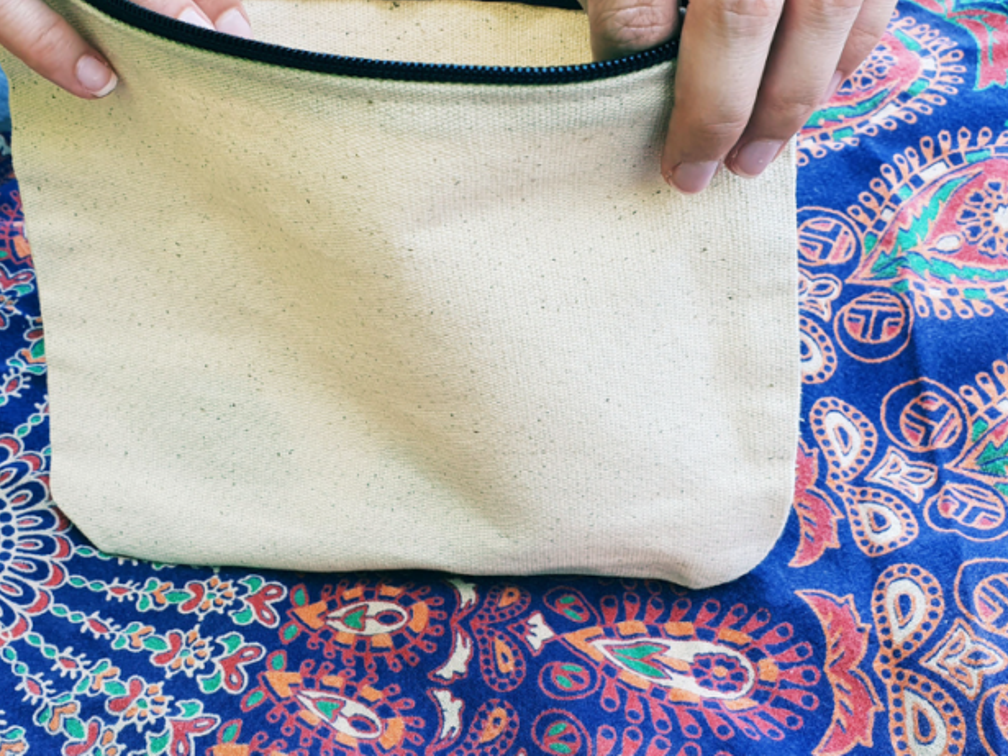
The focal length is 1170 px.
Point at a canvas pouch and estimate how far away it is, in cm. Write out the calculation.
Pixel: (399, 281)
Edges: (15, 140), (794, 422)
Span in the image = sqrt((794 - 15)^2 + (422 - 140)^2) = 828 px
Physical span ≈ 22.5 cm
Depth = focal length * physical span / span in the image = 1170 * 22.5 / 828 = 31.8 cm
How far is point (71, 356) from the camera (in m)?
0.349
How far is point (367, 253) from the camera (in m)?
0.291
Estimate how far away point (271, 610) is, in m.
0.344
